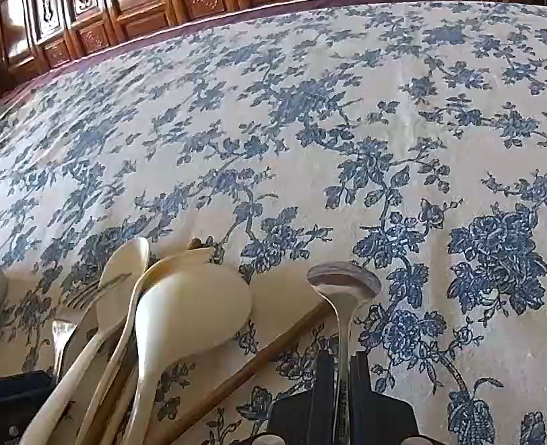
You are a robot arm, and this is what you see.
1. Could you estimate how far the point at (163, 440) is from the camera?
15.3 cm
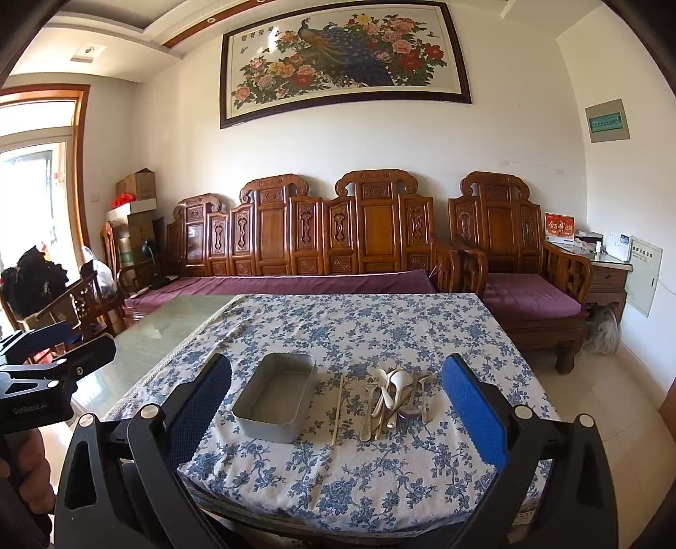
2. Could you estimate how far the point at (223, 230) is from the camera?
180.2 cm
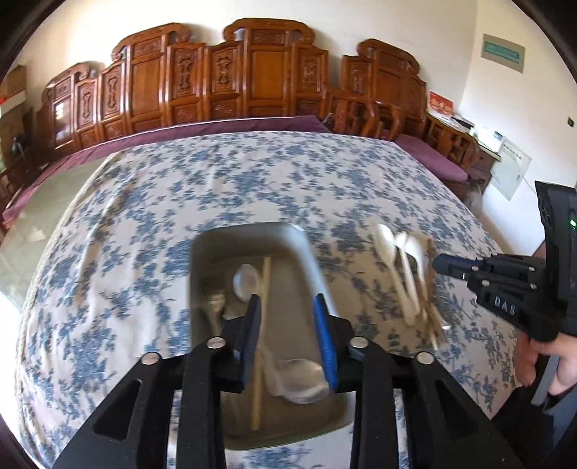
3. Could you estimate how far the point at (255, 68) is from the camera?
92.8 cm
